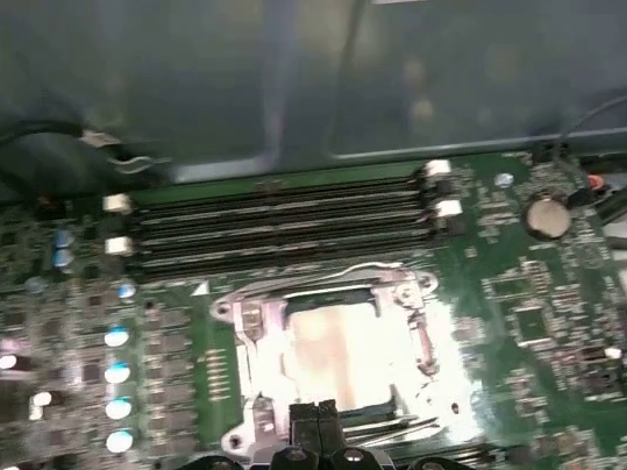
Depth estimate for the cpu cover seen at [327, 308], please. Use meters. 0.201 m or so.
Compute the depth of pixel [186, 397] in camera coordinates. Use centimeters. It's about 18.4 cm away.
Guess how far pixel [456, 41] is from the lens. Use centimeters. That's 16.0 cm.
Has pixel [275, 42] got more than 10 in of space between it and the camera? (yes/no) no
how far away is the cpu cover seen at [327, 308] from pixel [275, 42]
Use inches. They're about 4.3 in apart.
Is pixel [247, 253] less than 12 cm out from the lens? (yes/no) no
